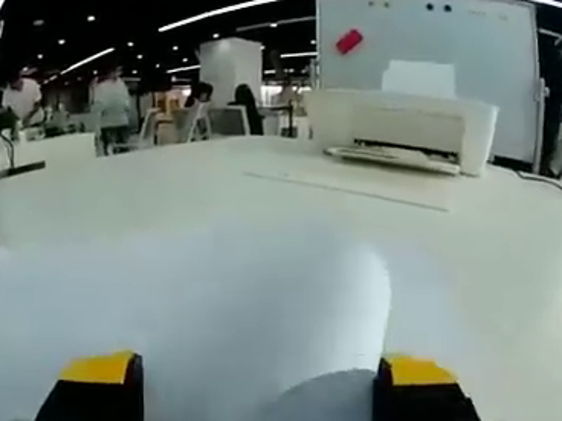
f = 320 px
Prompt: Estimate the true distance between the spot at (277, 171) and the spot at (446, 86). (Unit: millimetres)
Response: about 616 mm

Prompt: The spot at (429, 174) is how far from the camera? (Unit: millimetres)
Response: about 544 mm

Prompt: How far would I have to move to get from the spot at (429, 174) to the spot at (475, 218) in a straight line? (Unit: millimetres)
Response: about 247 mm

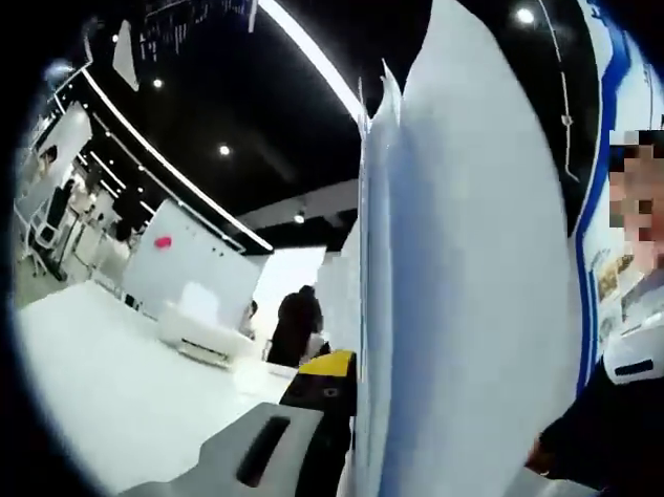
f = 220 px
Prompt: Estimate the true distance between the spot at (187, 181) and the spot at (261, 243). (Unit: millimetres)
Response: about 2208 mm

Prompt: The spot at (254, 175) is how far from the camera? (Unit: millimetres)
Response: about 3117 mm

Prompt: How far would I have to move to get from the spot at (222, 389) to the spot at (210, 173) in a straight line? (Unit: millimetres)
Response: about 3758 mm

